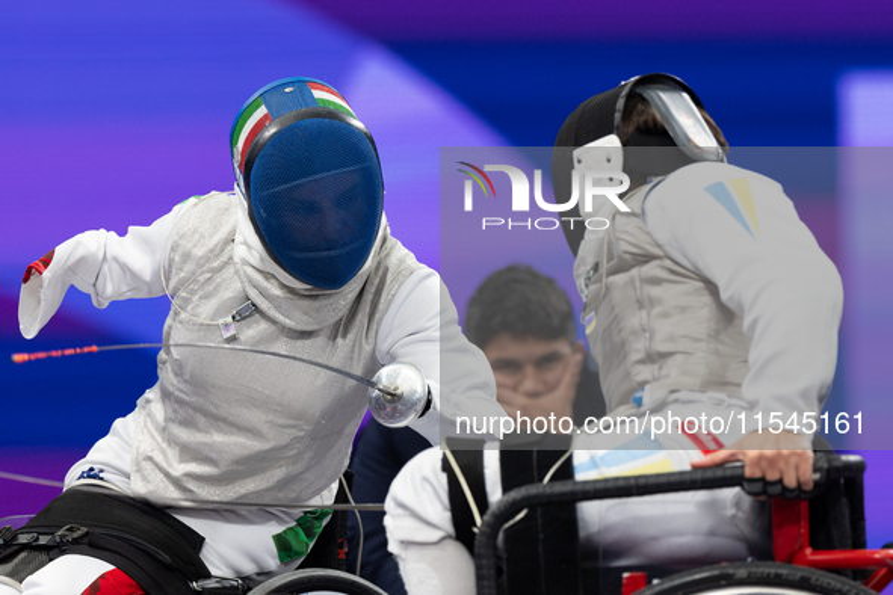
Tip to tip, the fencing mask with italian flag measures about 0.31 m.
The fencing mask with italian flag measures 0.20 m across.
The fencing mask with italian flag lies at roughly 1.96 m from the camera.
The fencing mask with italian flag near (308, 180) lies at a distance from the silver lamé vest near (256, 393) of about 0.35 m.
